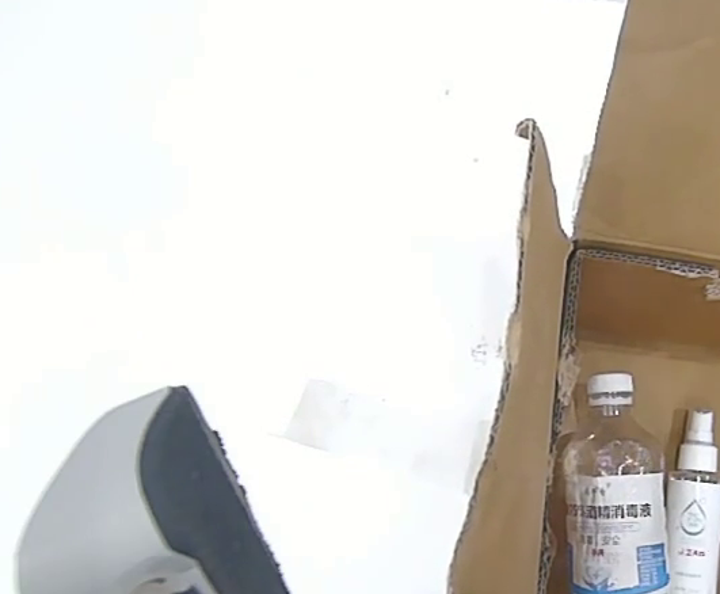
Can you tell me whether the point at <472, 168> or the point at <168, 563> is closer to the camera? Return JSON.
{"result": "point at <168, 563>"}
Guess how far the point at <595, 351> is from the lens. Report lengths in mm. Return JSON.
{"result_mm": 439}
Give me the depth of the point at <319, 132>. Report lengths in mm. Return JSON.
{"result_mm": 504}
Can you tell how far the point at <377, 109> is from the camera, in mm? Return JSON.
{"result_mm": 504}
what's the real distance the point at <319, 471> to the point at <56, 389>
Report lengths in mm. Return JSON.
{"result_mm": 178}
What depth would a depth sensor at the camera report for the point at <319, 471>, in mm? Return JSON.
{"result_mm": 447}
